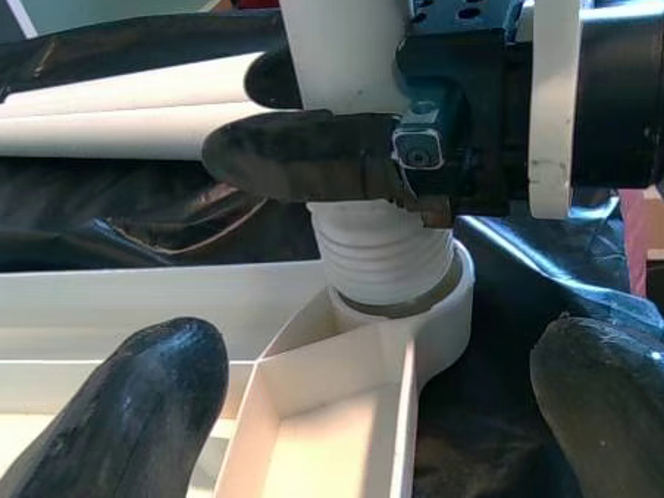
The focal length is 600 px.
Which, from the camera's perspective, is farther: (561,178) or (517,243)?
(517,243)

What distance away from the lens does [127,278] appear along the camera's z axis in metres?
0.259

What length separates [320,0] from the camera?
0.528 feet

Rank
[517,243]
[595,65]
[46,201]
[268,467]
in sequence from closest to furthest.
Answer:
[595,65], [268,467], [517,243], [46,201]

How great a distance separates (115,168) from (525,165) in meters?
0.323

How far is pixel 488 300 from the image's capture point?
0.763 feet

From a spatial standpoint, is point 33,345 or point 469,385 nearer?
point 469,385

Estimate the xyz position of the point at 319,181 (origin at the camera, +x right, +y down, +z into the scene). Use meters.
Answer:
(-0.003, -0.020, 0.179)

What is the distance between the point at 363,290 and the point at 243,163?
0.199ft

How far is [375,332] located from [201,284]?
8.5 centimetres

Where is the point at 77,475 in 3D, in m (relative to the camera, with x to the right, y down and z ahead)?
(-0.027, 0.024, 0.060)

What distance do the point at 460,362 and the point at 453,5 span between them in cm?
11.8

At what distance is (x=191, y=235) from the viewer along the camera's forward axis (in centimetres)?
32.1

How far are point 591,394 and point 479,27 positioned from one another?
0.103m

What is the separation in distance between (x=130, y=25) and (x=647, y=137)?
603 mm

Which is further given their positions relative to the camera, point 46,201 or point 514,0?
point 46,201

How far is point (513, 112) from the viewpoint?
0.516 ft

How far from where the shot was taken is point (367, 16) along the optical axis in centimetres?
16.1

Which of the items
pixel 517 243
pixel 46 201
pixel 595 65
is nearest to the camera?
pixel 595 65

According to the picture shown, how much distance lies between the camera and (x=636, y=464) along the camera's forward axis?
0.072m

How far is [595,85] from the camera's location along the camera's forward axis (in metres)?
0.151

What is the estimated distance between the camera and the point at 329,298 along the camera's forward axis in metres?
0.229

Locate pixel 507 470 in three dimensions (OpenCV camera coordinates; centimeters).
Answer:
(5.3, 6.6, 17.3)
